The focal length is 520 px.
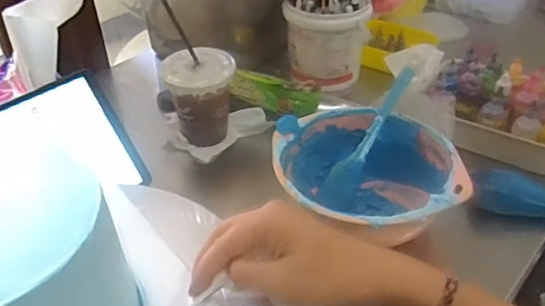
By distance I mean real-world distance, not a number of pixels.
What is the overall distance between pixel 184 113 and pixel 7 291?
438 millimetres

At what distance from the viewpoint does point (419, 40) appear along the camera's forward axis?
2.769 feet

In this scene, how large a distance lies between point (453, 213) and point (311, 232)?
1.141 feet

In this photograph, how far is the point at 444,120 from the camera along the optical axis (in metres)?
0.636

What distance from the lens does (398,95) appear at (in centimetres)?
59.5

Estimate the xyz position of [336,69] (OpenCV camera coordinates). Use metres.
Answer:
(0.093, -0.121, 0.755)

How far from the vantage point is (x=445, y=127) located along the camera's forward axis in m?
0.635

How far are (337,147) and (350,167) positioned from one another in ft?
0.118

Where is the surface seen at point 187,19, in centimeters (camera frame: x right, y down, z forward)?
(-13.2, -20.8, 81.3)

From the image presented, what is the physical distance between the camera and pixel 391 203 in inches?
23.35

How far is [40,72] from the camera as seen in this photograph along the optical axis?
0.575 metres

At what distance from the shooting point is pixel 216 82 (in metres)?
0.635

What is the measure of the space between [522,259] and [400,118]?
196 millimetres

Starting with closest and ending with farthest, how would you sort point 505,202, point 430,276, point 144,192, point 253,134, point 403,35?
point 430,276, point 144,192, point 505,202, point 253,134, point 403,35

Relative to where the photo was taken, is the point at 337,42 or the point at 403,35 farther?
the point at 403,35

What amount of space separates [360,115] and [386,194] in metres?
0.096

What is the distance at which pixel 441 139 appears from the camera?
559 millimetres

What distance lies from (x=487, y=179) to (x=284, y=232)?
1.158 feet

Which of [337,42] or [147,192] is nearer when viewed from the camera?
[147,192]

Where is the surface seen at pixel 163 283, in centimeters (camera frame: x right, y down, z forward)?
(-7.2, 8.6, 34.4)

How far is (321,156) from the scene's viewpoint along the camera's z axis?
2.004 feet

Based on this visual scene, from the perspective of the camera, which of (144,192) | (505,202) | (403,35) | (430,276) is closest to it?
(430,276)

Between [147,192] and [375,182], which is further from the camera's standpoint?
[375,182]
